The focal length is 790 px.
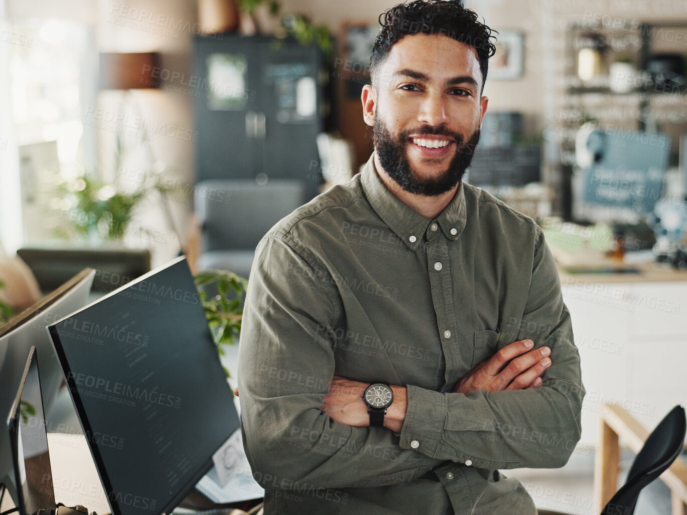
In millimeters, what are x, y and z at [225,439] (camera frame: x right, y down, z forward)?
(-207, 319, 1404)

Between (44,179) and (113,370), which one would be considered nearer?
(113,370)

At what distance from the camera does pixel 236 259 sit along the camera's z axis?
15.0ft

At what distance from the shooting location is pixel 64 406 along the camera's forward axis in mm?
3717

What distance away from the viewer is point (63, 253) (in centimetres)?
422

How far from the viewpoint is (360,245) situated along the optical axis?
140 centimetres

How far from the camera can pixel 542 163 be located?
19.3ft

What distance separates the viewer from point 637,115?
583cm

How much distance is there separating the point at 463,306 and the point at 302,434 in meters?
0.38

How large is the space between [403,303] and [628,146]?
2.36 metres

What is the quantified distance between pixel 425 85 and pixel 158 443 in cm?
73

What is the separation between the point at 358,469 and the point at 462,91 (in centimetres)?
67

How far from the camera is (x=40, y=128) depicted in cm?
550

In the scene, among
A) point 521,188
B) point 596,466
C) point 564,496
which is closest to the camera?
point 596,466

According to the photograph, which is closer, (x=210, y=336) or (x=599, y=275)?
(x=210, y=336)

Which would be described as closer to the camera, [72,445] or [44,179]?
[72,445]

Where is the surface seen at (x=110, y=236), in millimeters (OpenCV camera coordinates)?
(-1431, -130, 4970)

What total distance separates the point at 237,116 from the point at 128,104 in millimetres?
846

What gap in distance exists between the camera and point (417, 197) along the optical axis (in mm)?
1439

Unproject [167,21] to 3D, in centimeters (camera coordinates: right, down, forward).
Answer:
(-135, -181, 618)

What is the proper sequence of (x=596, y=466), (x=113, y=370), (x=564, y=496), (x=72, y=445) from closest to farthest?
(x=113, y=370) → (x=72, y=445) → (x=596, y=466) → (x=564, y=496)

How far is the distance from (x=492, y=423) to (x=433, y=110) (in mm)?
542

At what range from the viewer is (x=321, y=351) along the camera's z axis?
1313 millimetres
